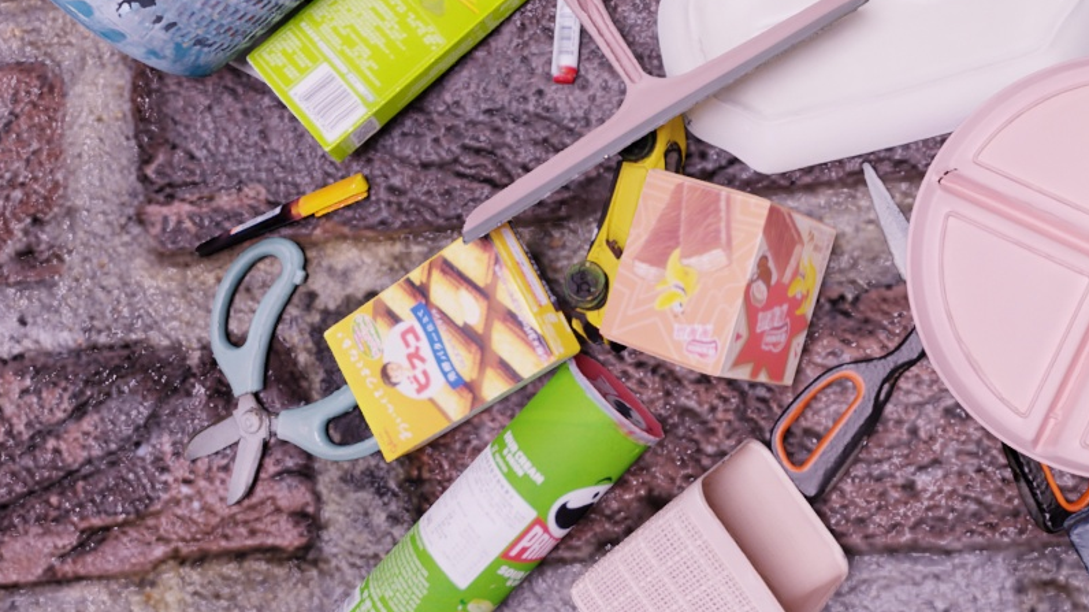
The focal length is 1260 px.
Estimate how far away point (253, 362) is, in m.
0.778
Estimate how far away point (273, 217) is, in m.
0.788
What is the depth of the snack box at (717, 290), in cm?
68.4
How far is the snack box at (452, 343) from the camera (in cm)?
71.8
